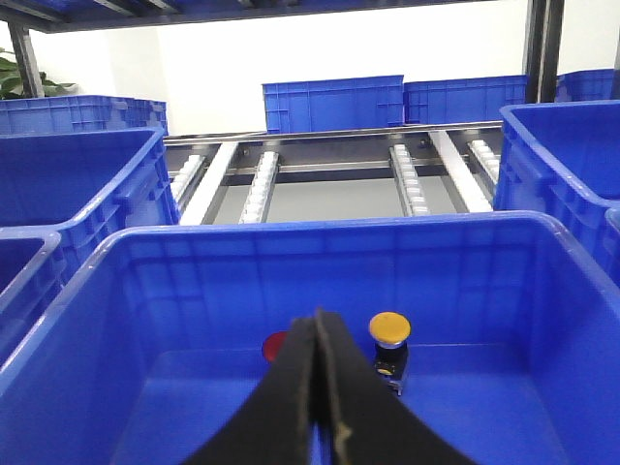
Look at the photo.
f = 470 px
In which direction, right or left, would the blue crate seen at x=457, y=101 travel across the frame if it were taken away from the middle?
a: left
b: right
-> b
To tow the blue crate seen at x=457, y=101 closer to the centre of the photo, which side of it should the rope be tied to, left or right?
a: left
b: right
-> a
